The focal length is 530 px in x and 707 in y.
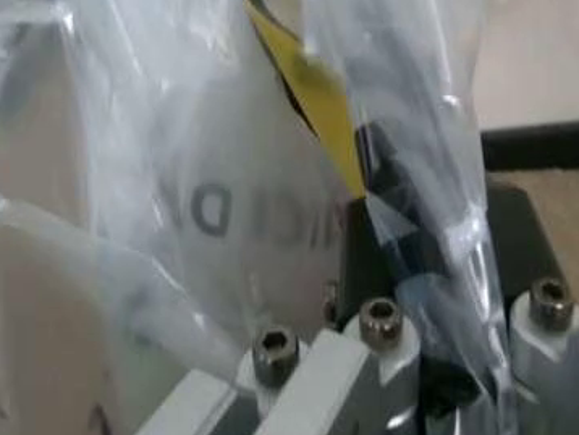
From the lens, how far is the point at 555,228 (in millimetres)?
529

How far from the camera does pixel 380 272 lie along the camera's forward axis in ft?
0.328

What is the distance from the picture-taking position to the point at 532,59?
50.2 centimetres

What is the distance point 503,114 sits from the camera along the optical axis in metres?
0.569

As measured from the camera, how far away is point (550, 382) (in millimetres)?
84

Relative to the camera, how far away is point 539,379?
8.6 centimetres

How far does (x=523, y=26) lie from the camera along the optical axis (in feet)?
1.594
